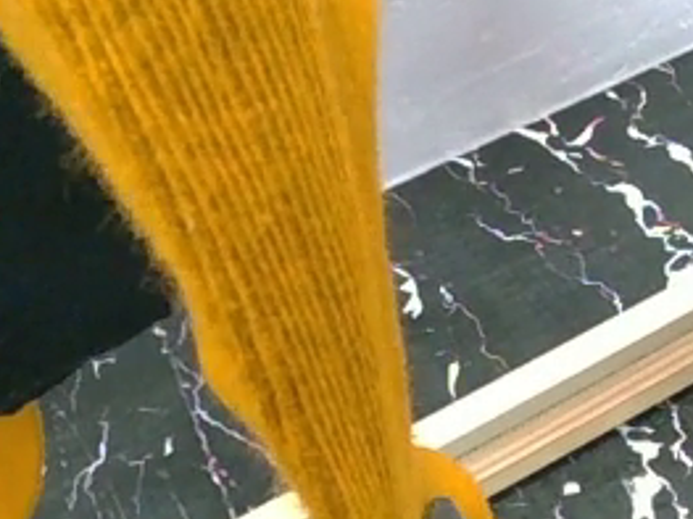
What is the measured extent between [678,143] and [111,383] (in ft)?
0.90

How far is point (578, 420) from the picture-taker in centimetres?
39.5

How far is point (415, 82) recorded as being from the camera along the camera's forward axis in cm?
52.3

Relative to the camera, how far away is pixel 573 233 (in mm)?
490

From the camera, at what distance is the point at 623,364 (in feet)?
1.27

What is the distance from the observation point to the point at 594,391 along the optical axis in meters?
0.39

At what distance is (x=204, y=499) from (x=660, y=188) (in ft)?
0.77

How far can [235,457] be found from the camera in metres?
0.45

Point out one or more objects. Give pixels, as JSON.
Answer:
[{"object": "mustard sock", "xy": [225, 133]}]

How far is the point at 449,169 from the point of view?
54.4 cm

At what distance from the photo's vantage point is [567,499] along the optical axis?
0.39 meters

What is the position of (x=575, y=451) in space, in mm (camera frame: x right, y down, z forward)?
(84, 70, 405)

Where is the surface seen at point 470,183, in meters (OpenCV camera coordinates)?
(0.058, -0.034, 0.531)
